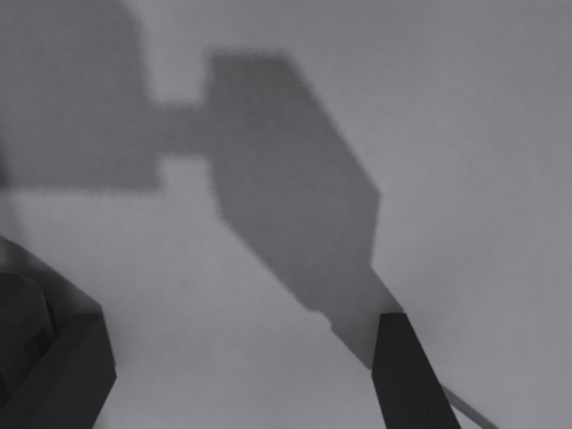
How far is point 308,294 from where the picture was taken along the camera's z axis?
0.324 feet

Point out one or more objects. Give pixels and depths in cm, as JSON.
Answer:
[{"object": "hex key", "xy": [467, 411], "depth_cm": 11.6}]

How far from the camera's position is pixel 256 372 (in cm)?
11.1

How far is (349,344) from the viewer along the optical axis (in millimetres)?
107

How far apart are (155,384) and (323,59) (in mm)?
105

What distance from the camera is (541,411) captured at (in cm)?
12.0

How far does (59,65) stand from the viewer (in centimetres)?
7.4

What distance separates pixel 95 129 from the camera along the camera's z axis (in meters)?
0.08

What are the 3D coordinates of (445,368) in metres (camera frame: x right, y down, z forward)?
(0.049, 0.047, 0.111)

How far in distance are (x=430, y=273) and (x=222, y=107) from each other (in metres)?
0.07

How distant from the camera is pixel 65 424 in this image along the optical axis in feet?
0.27

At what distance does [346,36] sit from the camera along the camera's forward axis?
0.234 ft

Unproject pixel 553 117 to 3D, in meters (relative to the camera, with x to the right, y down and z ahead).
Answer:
(0.058, -0.021, 0.078)
